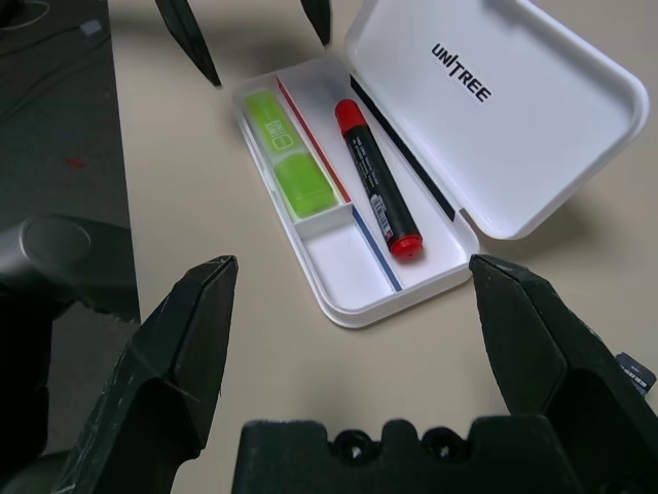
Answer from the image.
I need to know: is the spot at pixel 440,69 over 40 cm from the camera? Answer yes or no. No
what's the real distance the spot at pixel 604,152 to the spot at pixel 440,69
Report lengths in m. Around 0.107 m.
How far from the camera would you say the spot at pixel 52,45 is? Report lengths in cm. Around 181.8 cm.
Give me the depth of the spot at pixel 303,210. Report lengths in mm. That's 231 mm.
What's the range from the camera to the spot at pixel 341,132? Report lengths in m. That's 0.268 m.
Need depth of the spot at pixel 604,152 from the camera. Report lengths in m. I'd say 0.163 m.
